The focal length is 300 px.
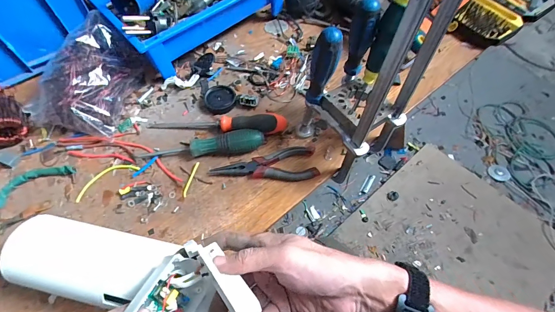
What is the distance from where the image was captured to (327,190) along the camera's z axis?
123.9 cm

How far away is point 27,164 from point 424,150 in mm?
1325

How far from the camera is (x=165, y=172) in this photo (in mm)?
456

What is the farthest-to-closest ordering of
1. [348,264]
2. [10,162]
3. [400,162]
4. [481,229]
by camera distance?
[400,162]
[481,229]
[10,162]
[348,264]

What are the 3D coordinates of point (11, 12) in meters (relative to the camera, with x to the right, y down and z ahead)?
(-0.422, -0.229, 0.482)

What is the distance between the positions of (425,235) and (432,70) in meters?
0.753

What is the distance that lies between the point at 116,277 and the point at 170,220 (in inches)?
4.19

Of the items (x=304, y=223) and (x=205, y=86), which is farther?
(x=304, y=223)

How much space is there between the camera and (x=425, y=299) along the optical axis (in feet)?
0.887

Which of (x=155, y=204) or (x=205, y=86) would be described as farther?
(x=205, y=86)

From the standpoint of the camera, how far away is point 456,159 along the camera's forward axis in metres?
1.307

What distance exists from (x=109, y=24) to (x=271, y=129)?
1.121 ft

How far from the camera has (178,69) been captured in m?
0.560

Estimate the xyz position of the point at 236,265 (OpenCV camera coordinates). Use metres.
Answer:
(-0.035, 0.095, 0.261)

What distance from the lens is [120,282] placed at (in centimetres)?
32.0

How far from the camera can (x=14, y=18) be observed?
490 millimetres

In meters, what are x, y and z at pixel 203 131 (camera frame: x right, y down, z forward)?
(-0.121, -0.040, 0.495)

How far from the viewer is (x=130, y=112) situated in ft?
1.671

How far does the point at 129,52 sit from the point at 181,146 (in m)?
0.211

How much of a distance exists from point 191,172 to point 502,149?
55.79 inches

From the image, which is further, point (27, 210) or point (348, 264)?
point (27, 210)

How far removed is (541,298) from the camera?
3.358 feet

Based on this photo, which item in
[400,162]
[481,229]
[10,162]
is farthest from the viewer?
[400,162]
